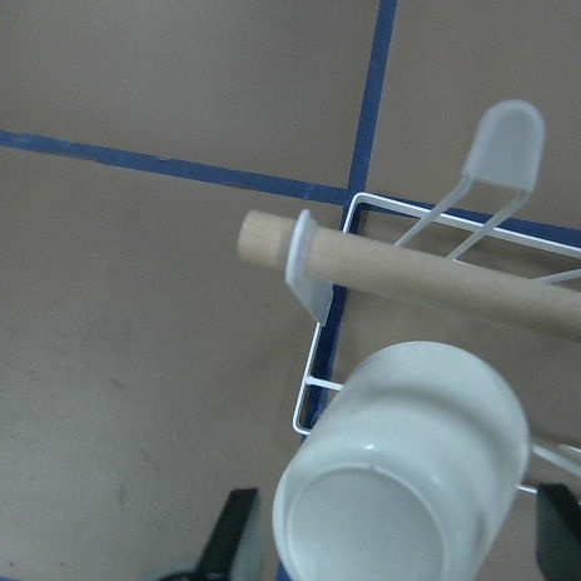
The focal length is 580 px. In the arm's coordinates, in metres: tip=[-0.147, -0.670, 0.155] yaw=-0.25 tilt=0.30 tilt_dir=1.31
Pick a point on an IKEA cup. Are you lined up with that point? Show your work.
IKEA cup: at (412, 440)
Going straight down, the gripper lands at: (395, 510)
Error right in the image ~ 0.005 m
Error up in the image ~ 0.019 m
Image right, in the arm's axes = (cos(yaw), sin(yaw)) = (cos(-0.25), sin(-0.25)) = (0.969, -0.247)
Image up, in the arm's axes = (-sin(yaw), cos(yaw)) = (0.247, 0.969)
Move = error right * image right + error up * image up = 0.005 * (0.969, -0.247) + 0.019 * (0.247, 0.969) = (0.010, 0.017) m
Goal = tip + move = (-0.147, -0.670) + (0.010, 0.017) = (-0.137, -0.653) m
Length of the move = sqrt(0.010**2 + 0.017**2) = 0.01972 m
Lined up (within 0.02 m)? 0.01972 < 0.02, so yes
